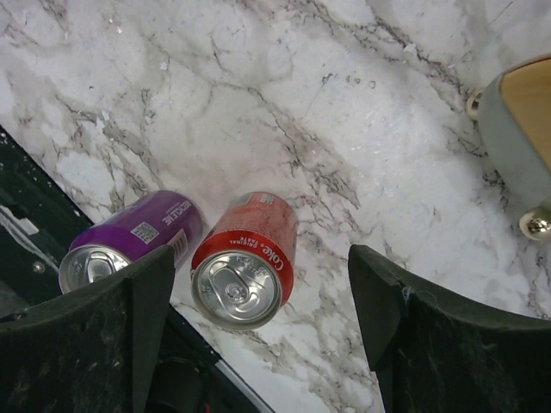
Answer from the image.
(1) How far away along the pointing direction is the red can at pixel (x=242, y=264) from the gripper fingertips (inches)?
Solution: Approximately 0.7in
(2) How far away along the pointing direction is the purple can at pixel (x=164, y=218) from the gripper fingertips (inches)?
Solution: Approximately 2.8in
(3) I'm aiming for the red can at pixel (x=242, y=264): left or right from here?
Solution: Left
